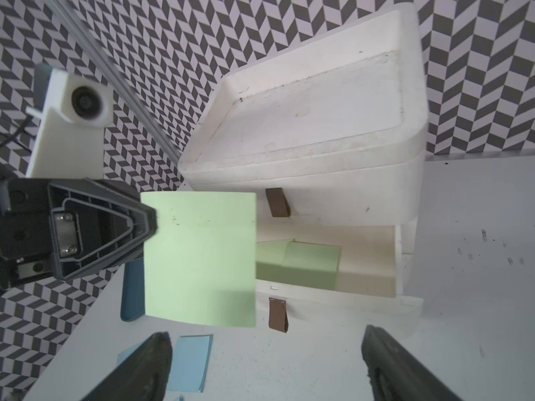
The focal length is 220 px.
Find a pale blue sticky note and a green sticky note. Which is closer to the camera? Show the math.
Pale blue sticky note: pixel (190, 362), depth ≈ 38.3 cm
Green sticky note: pixel (201, 248), depth ≈ 13.9 cm
Comparison: 13.9 < 38.3
Closer: green sticky note
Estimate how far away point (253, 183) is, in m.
0.247
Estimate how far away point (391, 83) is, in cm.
22.0
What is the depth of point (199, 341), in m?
0.398
